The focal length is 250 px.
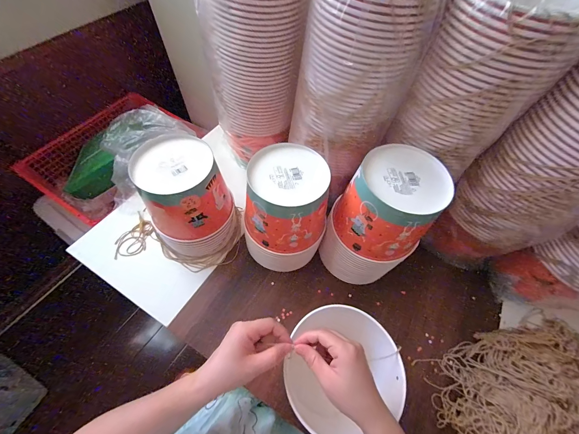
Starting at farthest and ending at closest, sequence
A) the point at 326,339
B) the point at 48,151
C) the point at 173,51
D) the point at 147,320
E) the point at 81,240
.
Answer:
the point at 173,51
the point at 48,151
the point at 147,320
the point at 81,240
the point at 326,339

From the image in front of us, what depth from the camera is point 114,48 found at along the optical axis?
82.4 centimetres

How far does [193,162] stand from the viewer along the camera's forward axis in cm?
42.4

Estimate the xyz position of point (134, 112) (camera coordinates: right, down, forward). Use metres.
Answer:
(-0.413, -0.278, 0.667)

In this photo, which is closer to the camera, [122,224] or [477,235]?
[477,235]

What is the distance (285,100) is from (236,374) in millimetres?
477

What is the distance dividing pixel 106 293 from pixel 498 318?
2.897 feet

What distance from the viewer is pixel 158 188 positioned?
0.376 meters

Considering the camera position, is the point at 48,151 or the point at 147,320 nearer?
the point at 147,320

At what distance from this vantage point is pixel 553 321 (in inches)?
20.14

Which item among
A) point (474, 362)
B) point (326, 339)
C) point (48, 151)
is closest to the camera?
point (326, 339)

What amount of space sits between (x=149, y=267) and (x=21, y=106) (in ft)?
1.924

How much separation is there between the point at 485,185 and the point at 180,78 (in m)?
1.083

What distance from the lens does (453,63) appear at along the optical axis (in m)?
0.305

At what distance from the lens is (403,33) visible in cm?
29.6

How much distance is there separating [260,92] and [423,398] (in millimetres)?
638

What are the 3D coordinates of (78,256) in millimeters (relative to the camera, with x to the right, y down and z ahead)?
(-435, 82, 517)

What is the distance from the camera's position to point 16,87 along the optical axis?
61.8 centimetres

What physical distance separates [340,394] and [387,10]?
0.423 metres

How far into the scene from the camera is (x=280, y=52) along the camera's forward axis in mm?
434

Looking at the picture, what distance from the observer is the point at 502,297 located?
535 mm

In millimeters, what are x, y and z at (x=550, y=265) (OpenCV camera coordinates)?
(453, 85, 434)

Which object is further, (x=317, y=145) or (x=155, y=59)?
(x=155, y=59)
